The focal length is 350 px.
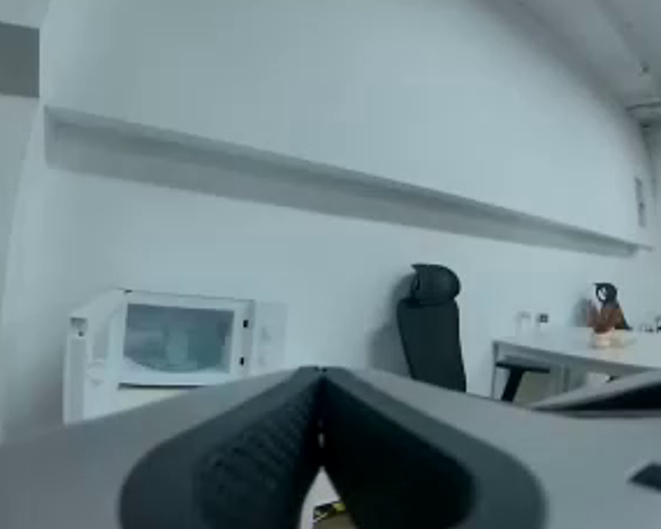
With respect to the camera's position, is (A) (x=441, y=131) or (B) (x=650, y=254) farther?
(B) (x=650, y=254)

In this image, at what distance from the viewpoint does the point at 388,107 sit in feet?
4.252

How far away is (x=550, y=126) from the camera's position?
1986 mm

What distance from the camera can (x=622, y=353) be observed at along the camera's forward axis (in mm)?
1333

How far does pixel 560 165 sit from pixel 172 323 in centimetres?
239.4

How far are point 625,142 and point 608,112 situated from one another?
461mm

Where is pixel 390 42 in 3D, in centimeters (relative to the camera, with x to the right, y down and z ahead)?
(26.7, -94.6, 130.0)

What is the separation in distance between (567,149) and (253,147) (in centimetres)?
222.2

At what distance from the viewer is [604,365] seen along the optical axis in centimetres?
125.2

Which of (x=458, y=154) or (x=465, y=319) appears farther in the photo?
(x=465, y=319)

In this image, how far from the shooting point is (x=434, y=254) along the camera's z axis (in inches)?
65.35

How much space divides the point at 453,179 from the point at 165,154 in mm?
1189

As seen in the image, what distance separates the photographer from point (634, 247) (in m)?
3.199

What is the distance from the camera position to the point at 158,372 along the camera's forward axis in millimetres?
867

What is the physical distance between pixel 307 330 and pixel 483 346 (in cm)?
107.9

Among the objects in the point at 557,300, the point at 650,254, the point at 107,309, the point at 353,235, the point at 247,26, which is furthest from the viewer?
the point at 650,254

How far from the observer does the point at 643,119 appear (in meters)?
3.288

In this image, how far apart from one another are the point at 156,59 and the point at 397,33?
103.7 centimetres

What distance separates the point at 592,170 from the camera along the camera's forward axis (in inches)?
91.98

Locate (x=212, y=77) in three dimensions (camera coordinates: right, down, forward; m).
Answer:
(-0.376, -0.576, 0.958)

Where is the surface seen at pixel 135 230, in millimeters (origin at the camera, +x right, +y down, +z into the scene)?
(-622, -91, 1031)

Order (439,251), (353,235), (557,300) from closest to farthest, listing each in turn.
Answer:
(353,235), (439,251), (557,300)

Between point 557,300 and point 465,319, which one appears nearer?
point 465,319
